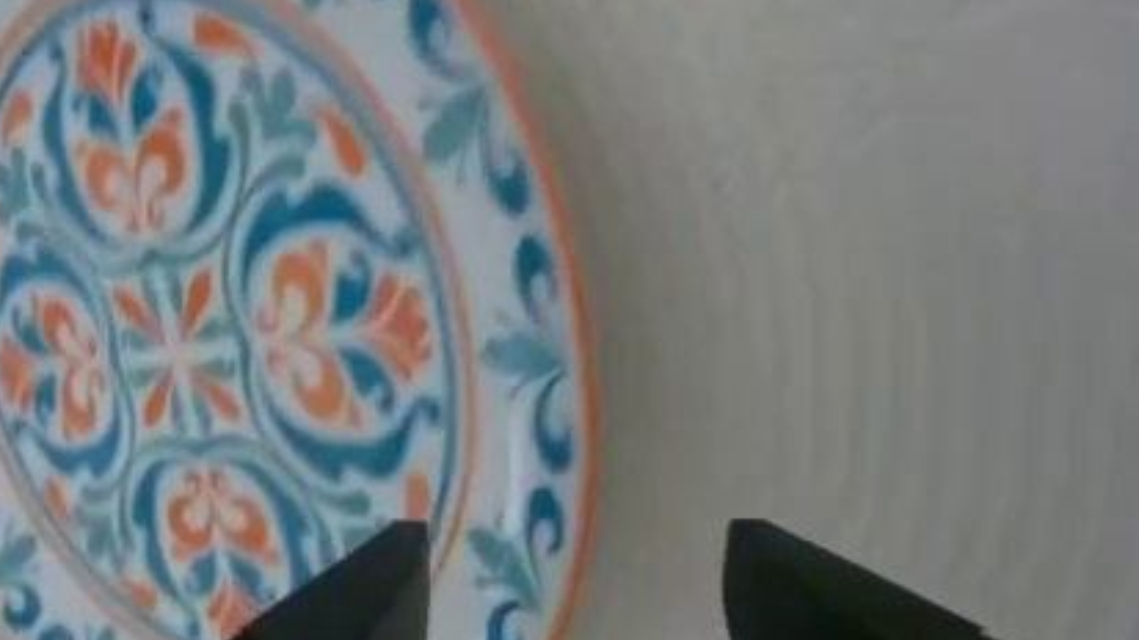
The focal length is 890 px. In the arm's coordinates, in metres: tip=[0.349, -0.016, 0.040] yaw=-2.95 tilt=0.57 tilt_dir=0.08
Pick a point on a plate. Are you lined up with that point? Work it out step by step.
Plate: at (188, 246)
Where the gripper would land: (682, 467)
Error right in the image ≈ -0.102 m
Error up in the image ≈ 0.028 m
Image right, in the arm's axes = (cos(yaw), sin(yaw)) = (cos(-2.95), sin(-2.95)) = (-0.982, -0.190)
Image up, in the arm's axes = (-sin(yaw), cos(yaw)) = (0.190, -0.982)
Move = error right * image right + error up * image up = -0.102 * (-0.982, -0.190) + 0.028 * (0.190, -0.982) = (0.105, -0.008) m
Target = tip + move = (0.349, -0.016) + (0.105, -0.008) = (0.454, -0.024) m
Length of the move = sqrt(0.105^2 + (-0.008)^2) = 0.105 m
Lined up (within 0.02 m)? 0.105 >= 0.02, so no
